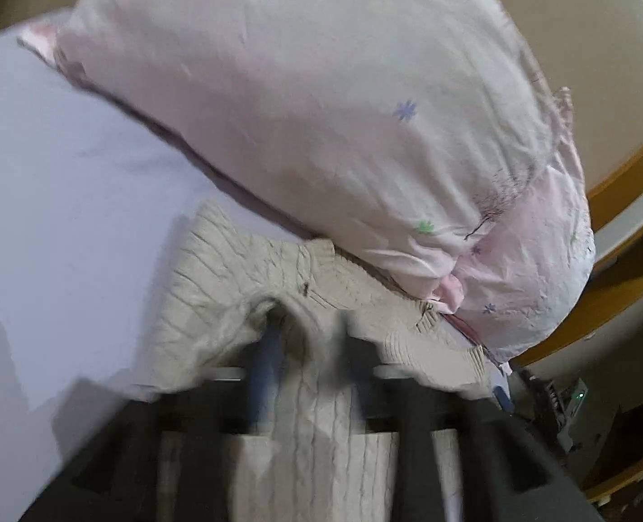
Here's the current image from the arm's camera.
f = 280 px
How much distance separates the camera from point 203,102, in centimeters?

Approximately 15.3 centimeters.

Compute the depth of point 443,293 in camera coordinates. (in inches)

Maybe 14.1 inches.

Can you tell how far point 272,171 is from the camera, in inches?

7.7 inches or so.

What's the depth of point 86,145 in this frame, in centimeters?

It's 12.0 centimeters away.

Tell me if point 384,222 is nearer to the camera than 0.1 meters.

No

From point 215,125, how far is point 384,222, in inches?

Approximately 6.3 inches.

